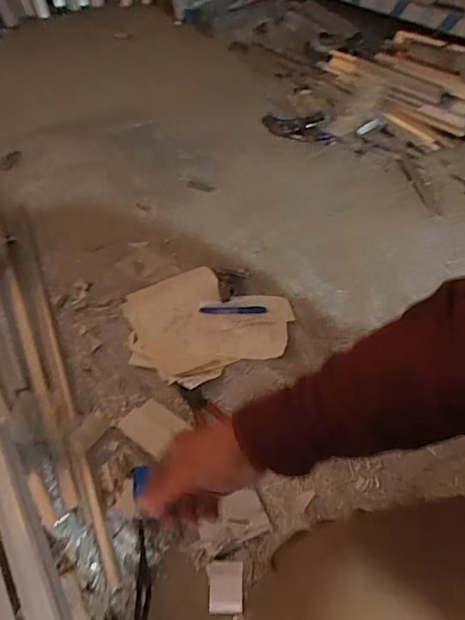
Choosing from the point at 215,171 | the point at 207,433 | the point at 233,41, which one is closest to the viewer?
the point at 207,433

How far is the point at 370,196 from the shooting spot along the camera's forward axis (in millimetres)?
1288

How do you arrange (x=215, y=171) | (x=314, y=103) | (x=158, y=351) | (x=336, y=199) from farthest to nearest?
1. (x=314, y=103)
2. (x=215, y=171)
3. (x=336, y=199)
4. (x=158, y=351)

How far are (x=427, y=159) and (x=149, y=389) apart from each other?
1012 mm

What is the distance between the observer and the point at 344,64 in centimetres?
187.4

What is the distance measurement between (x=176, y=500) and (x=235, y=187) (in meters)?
1.05

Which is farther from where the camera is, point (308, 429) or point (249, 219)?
point (249, 219)

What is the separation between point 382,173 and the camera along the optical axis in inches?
53.65

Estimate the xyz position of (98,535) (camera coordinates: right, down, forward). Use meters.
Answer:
(-0.191, 0.322, 0.707)

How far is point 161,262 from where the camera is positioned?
1.18m

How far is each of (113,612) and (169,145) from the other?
1325mm

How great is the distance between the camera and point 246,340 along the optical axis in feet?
3.12

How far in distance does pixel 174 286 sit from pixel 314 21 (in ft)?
6.44

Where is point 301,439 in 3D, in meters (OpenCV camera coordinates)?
(0.059, 0.111, 0.426)

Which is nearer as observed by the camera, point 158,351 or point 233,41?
point 158,351

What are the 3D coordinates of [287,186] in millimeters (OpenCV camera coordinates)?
(146, -329, 1319)

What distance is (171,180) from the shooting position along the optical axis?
60.39 inches

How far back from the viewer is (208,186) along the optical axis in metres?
1.40

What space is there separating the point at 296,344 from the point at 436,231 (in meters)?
0.49

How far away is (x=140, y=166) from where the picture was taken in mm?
1489

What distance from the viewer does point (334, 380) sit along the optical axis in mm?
430

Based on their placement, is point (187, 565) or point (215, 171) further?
point (215, 171)

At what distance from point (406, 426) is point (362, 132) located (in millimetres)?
1315
